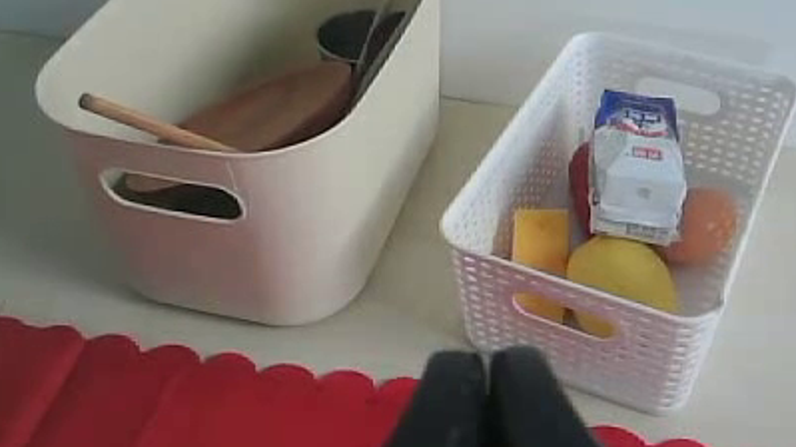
width of the milk carton in scene (centimetres): 5.0
the wooden handle at (186,138) z distance from camera (centimetres): 46.6
